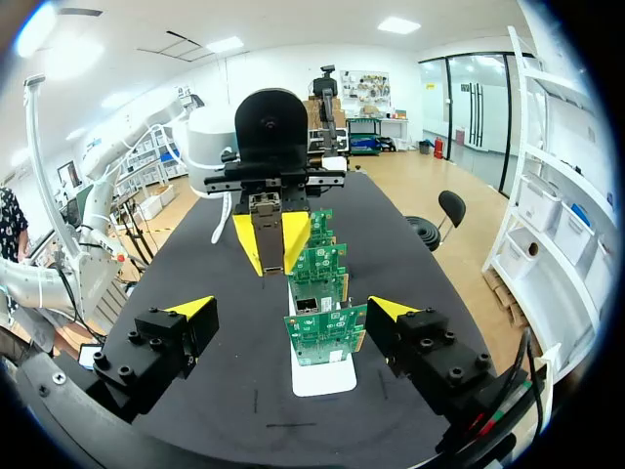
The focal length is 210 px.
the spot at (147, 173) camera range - 398 cm
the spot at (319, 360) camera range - 20 cm
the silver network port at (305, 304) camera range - 15 cm
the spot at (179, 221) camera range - 233 cm
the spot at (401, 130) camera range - 382 cm
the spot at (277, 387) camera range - 21 cm
